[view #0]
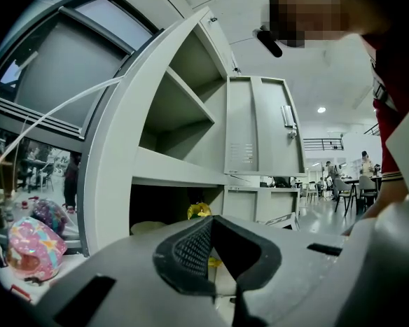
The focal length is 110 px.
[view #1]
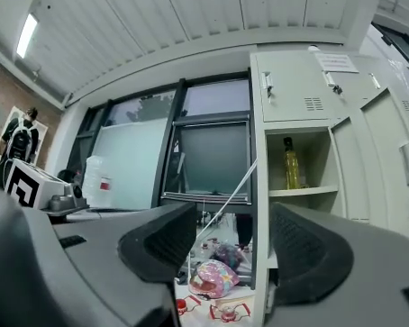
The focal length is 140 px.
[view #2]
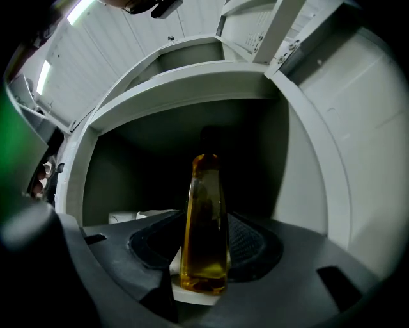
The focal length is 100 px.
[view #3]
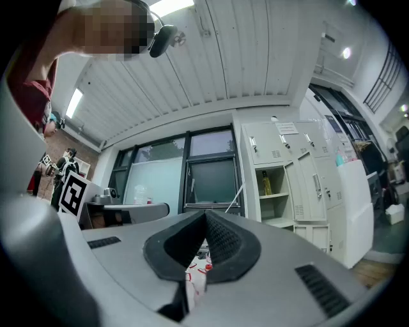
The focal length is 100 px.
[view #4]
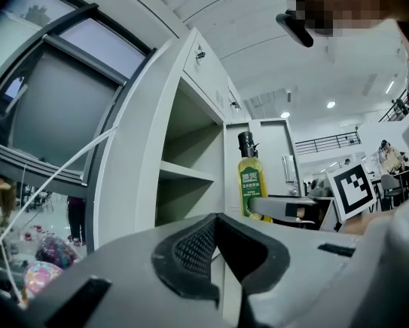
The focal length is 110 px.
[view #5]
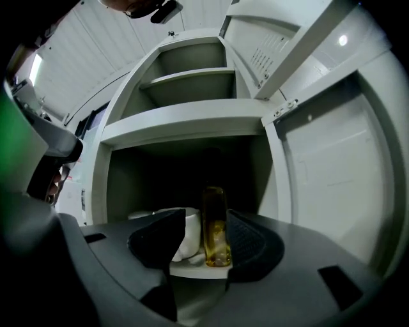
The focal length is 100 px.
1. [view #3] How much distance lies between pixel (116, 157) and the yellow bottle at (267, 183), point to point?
398.2 centimetres
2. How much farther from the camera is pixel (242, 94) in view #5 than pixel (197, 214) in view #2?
10.5 centimetres
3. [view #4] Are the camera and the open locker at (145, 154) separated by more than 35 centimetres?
no
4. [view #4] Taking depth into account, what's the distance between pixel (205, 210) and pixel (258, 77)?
211.4 centimetres
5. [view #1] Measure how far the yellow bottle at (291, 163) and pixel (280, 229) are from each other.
44.2 centimetres
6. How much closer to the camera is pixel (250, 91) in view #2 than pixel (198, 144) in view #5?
13.0 centimetres
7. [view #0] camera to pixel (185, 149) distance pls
42.7 centimetres
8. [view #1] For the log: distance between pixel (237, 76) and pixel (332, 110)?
144.1 centimetres
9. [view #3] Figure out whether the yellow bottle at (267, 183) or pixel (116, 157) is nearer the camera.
the yellow bottle at (267, 183)
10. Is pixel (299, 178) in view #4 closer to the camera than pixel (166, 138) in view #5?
no
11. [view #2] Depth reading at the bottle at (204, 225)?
7.7 centimetres
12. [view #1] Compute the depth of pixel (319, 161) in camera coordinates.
48.1 centimetres
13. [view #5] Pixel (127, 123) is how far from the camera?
11.1 centimetres
